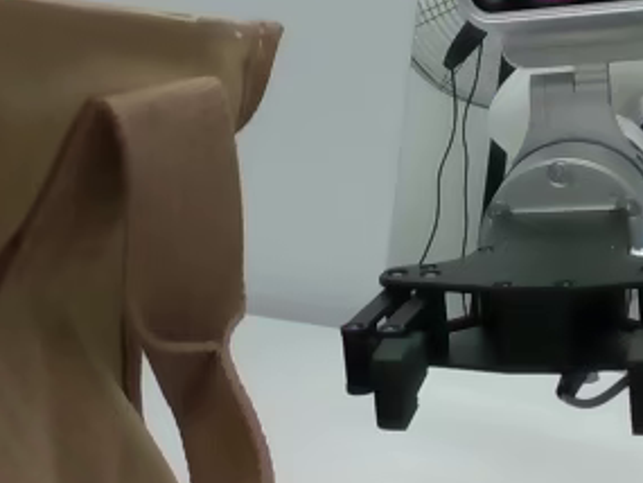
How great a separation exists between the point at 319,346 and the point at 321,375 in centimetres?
5.8

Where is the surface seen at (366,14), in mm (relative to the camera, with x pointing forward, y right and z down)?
(875, 29, -145)

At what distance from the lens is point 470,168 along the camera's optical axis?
2153 mm

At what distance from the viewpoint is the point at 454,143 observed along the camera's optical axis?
2147mm

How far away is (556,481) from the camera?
69.1 centimetres

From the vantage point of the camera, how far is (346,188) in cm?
90.2

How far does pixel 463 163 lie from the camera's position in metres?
2.151

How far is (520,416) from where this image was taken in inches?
30.52

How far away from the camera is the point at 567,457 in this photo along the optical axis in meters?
0.726

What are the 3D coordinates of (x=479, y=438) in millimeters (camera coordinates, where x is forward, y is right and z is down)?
(735, 83, 104)

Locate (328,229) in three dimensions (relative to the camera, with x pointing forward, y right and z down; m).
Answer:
(0.910, 0.004, -0.008)

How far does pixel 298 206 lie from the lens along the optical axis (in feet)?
2.983

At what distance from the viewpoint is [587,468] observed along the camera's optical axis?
2.333 feet
